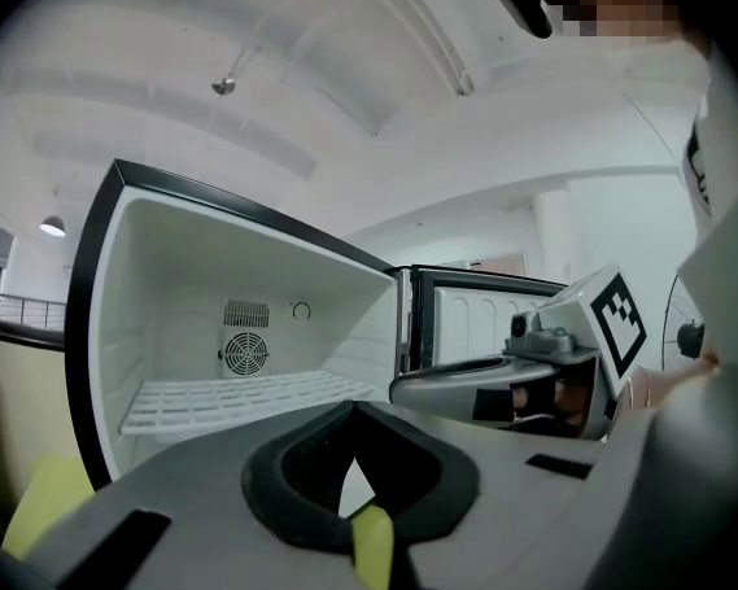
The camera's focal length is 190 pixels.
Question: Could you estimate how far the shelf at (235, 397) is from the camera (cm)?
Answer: 20.9 cm from the camera.

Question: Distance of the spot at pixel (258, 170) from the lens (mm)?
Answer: Looks like 2116 mm.

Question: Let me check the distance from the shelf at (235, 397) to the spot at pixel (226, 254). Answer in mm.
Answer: ~189 mm

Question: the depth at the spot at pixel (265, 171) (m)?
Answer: Its depth is about 2.185 m.

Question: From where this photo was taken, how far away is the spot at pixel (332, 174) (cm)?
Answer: 258.6 cm, roughly.

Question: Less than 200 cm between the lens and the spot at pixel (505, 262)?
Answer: No.

